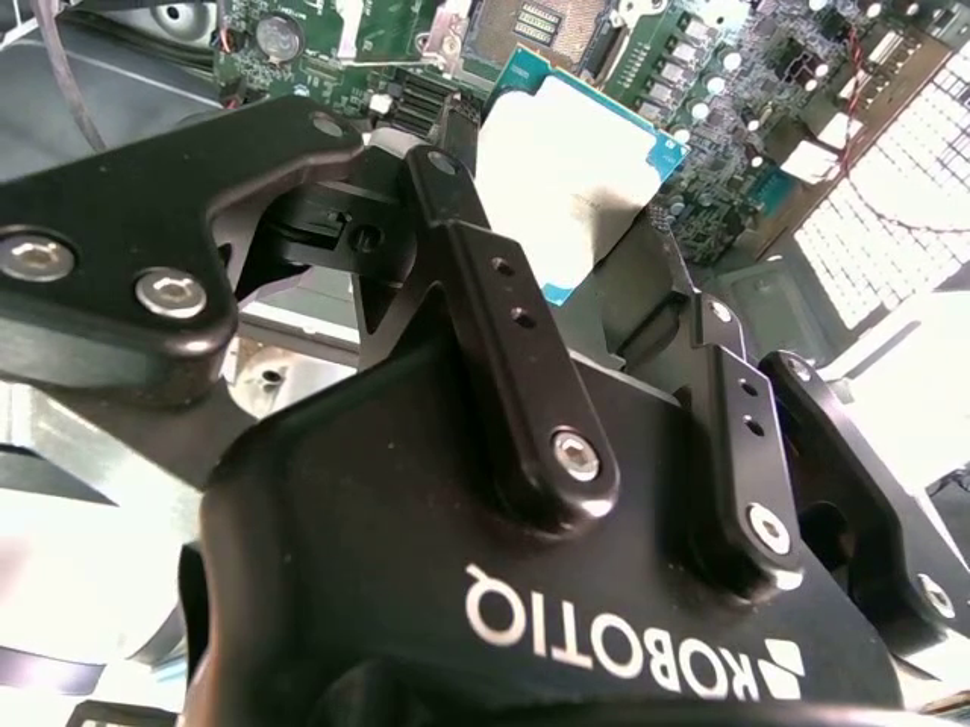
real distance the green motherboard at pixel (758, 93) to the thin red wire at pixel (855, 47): 4.3 centimeters
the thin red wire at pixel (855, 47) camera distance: 27.4 centimeters
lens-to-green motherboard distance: 30.1 centimeters
